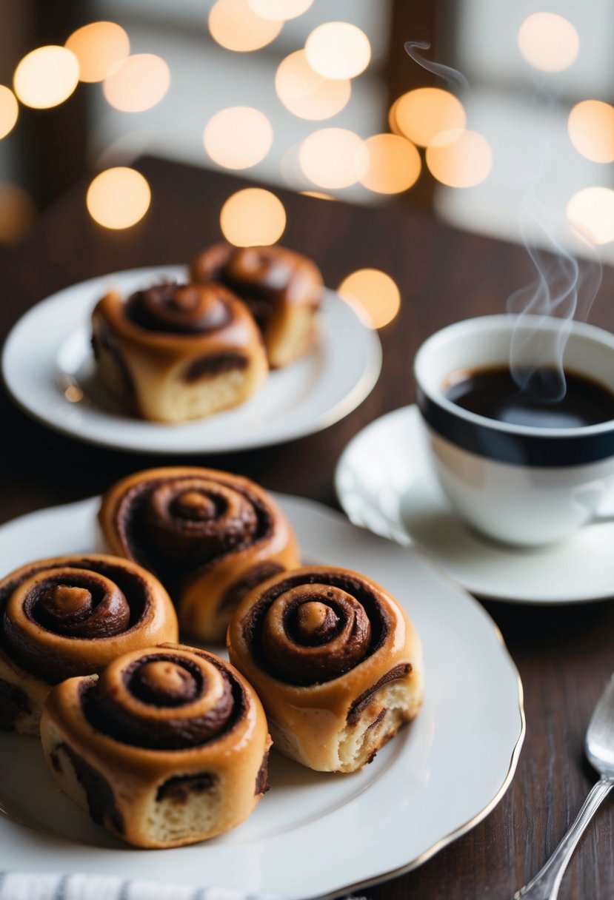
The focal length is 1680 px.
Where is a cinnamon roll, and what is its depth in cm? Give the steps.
Position in the image: (159, 746)
Opposite edges: (41, 728), (266, 761)
Size in pixels = √((266 − 41)² + (761 − 728)²) = 227 px
Actual size ≈ 7.5 cm
Depth = focal length × actual size ÷ size in pixels = 1680 × 7.5 ÷ 227 = 55.5 cm
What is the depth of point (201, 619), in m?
0.634
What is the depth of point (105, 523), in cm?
64.4
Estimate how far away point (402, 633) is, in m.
0.592
